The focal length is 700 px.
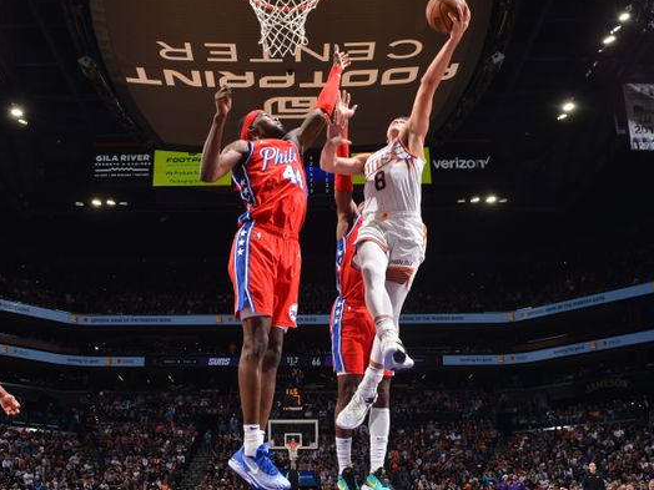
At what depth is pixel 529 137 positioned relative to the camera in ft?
83.2

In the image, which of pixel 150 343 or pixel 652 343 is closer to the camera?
pixel 652 343

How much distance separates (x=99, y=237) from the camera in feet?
104

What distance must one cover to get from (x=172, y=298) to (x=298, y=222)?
29936 millimetres

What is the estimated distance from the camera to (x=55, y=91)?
21.5m

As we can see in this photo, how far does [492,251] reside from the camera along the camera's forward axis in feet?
113

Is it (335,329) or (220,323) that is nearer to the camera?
(335,329)

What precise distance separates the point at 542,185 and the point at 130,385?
21273 millimetres

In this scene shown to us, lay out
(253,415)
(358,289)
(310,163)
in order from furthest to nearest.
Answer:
(310,163)
(358,289)
(253,415)

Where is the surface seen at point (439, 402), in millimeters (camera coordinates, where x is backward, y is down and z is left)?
(-31043, 6914, -4932)

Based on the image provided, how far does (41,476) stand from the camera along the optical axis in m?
24.0

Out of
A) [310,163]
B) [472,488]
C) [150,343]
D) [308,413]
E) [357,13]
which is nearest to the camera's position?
[357,13]

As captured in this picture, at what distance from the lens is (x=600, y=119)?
71.6 ft

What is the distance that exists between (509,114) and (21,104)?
15.6 metres

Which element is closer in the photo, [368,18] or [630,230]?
[368,18]

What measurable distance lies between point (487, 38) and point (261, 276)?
9880 mm

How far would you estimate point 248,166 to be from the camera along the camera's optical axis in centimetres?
500

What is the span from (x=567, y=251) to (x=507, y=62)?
16253mm

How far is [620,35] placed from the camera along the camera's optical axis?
58.4 feet

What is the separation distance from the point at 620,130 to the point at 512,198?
424 cm

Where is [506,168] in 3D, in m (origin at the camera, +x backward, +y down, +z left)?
(-20.99, -2.25, -5.26)

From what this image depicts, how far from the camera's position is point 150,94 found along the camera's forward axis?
43.8 ft

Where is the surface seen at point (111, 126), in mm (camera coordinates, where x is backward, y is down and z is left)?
(-23669, -4113, 7466)
